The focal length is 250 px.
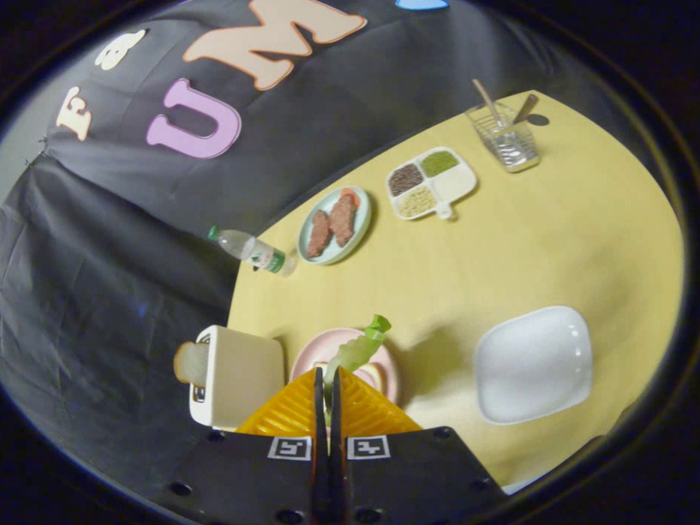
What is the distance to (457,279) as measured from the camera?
321 millimetres

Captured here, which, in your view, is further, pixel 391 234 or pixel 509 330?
pixel 391 234

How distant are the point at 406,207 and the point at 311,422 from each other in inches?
15.97

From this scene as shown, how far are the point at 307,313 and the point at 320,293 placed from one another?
0.179ft

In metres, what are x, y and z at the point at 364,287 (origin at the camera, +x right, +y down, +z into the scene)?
(0.025, 0.049, 0.423)

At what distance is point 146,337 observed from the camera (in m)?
0.625

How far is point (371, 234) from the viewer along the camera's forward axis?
0.476 meters

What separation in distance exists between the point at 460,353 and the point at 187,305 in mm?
921

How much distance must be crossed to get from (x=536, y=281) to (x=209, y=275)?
102.6 cm

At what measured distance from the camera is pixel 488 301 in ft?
0.906

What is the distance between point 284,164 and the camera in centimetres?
67.3

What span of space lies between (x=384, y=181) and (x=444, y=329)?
39.7cm

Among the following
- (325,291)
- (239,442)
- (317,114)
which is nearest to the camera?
(239,442)

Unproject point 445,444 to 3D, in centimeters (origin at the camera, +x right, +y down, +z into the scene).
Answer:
(3.4, 6.9, 5.5)

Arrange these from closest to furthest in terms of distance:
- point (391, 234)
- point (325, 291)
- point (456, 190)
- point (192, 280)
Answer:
point (456, 190), point (391, 234), point (325, 291), point (192, 280)

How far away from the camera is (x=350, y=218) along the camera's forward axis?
50.8cm

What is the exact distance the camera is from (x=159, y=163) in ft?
1.864

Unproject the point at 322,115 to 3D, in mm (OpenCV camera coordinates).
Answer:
(-64, -446, 536)

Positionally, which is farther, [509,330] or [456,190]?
[456,190]

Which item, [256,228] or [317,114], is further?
[256,228]

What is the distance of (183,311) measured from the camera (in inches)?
29.97

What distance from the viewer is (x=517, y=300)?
9.83 inches

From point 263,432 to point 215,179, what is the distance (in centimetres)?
83.1
